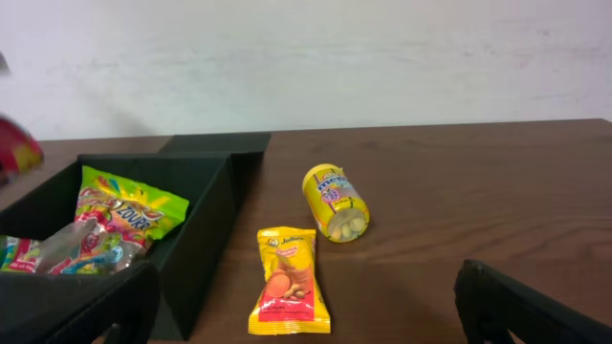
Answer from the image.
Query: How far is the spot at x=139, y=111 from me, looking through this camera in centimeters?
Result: Close to 61.4 cm.
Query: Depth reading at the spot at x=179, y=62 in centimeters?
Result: It's roughly 56.2 cm from the lens.
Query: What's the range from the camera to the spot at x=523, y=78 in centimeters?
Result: 55.2 cm.
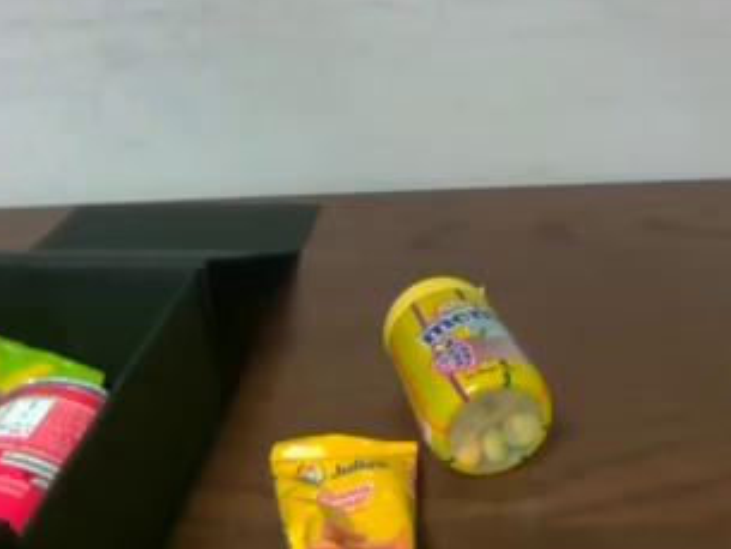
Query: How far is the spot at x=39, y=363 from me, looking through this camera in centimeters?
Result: Close to 36.9 cm.
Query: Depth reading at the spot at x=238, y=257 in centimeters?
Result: It's roughly 53.2 cm from the lens.
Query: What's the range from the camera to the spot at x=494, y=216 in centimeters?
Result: 56.4 cm.
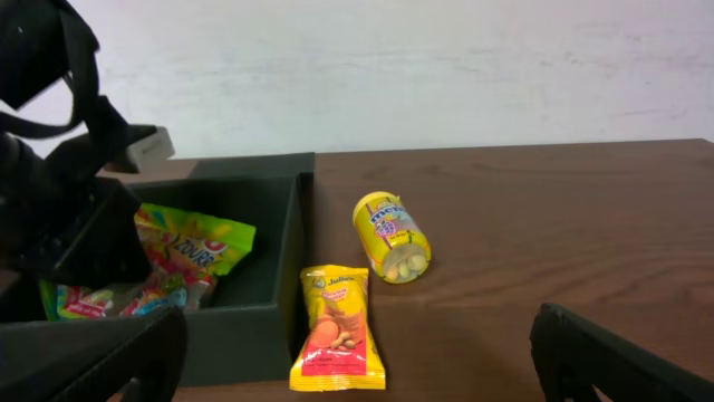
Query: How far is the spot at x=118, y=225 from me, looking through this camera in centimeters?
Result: Close to 23.4 cm.
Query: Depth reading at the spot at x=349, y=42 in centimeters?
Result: It's roughly 53.2 cm from the lens.
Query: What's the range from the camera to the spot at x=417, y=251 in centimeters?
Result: 32.2 cm.
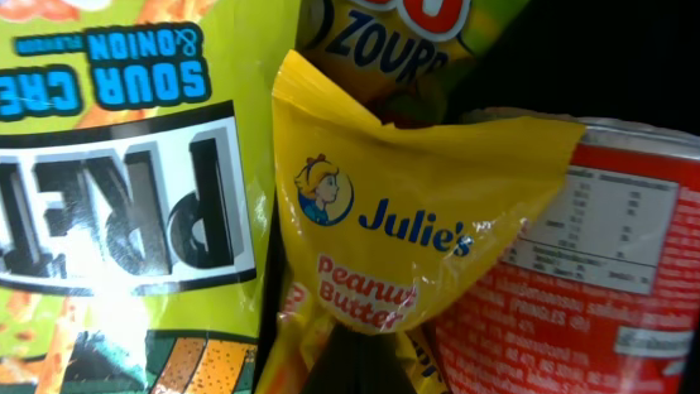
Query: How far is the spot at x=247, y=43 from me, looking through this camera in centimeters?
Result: Close to 8.3 cm.
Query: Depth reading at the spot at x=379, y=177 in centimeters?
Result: It's roughly 8.2 cm from the lens.
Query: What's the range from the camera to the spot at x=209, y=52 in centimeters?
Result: 8.2 cm.
